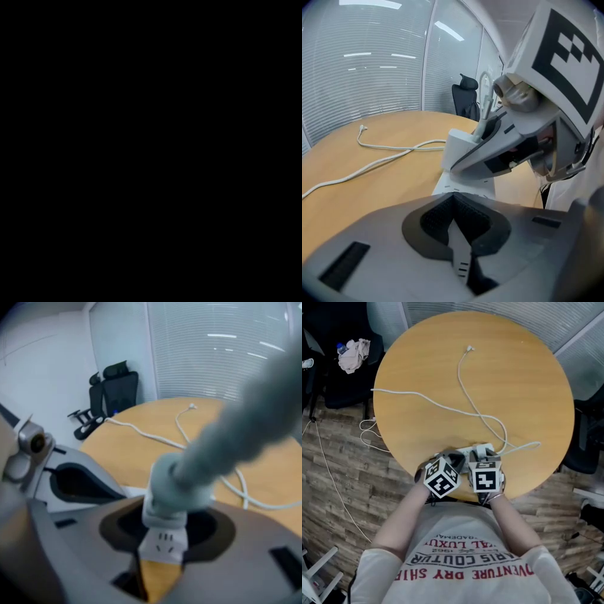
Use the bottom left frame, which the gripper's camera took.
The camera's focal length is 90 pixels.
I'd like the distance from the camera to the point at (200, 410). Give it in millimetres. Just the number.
377
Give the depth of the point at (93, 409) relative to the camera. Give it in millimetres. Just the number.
1385
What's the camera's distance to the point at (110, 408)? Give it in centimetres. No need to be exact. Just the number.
107
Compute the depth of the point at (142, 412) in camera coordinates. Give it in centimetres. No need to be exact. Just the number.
46
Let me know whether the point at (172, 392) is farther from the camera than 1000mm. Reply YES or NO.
NO
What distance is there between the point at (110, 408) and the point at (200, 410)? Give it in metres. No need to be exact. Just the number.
1.08
